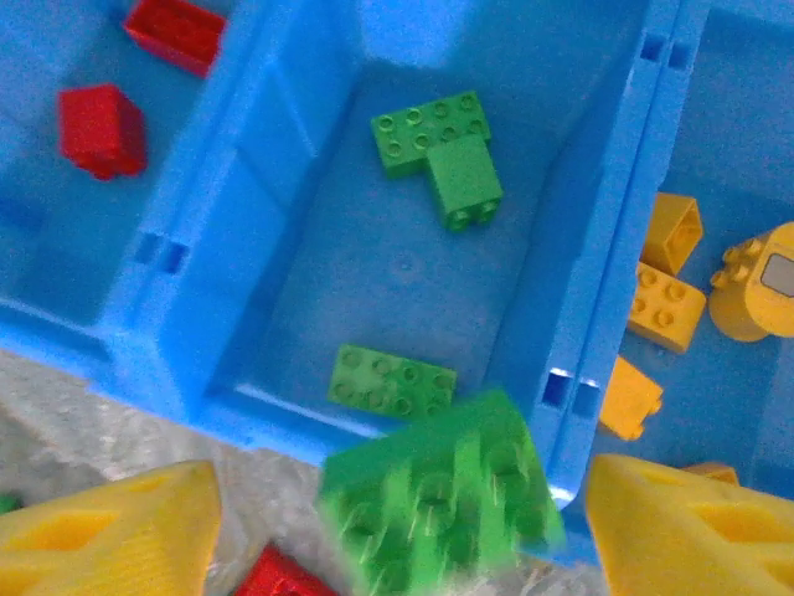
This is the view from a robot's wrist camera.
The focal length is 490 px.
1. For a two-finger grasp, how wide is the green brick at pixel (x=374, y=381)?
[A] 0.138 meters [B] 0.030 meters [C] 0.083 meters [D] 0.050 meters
B
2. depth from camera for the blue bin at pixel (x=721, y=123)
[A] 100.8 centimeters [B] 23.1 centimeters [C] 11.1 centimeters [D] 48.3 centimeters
B
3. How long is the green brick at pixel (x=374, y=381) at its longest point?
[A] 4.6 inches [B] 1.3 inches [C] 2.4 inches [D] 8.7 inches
C
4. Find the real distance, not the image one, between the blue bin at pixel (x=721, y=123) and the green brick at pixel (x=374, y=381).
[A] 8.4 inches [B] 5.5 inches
A
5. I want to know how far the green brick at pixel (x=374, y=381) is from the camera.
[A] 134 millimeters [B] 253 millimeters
B
